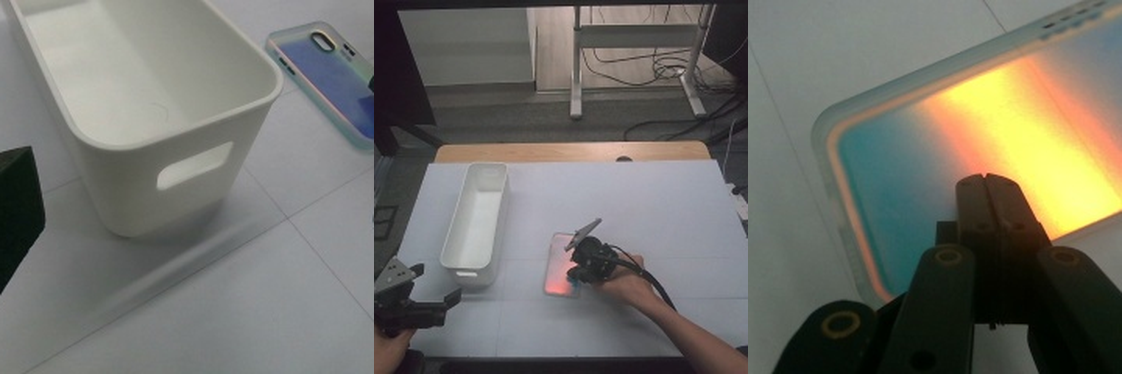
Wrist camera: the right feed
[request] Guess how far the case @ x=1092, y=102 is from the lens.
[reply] Looking through the camera, the case @ x=1092, y=102 is about 11.5 cm away.
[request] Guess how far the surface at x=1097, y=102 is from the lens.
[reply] Looking through the camera, the surface at x=1097, y=102 is about 11.5 cm away.
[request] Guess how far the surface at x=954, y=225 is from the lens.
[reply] Looking through the camera, the surface at x=954, y=225 is about 8.5 cm away.
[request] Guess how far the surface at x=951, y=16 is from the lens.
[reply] Looking through the camera, the surface at x=951, y=16 is about 13.2 cm away.
